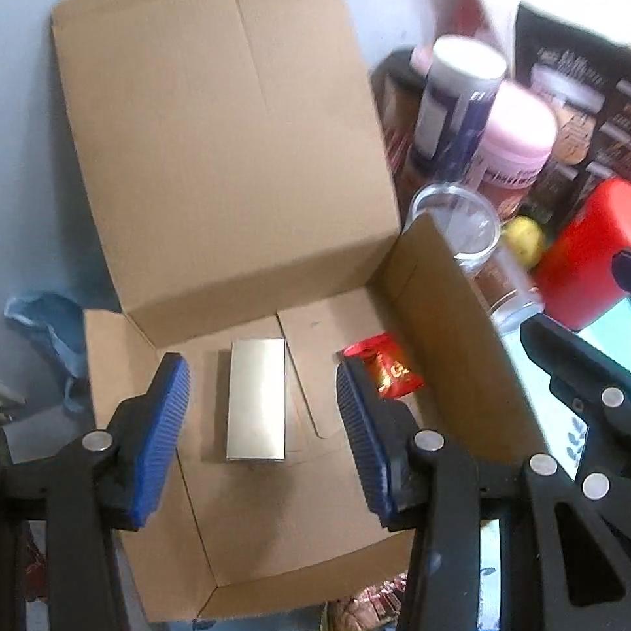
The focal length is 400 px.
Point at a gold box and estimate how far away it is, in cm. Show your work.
Location: (255, 409)
Opposite edges: (227, 399), (285, 399)
Size in pixels = 285 - 227 = 58 px
Physical size ≈ 4.4 cm
Distance = focal length * physical size / size in pixels = 400 * 4.4 / 58 = 30.3 cm
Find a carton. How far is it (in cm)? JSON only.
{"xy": [450, 341], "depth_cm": 28.0}
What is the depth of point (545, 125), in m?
0.302
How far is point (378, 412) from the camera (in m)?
0.087
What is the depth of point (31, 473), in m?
0.067
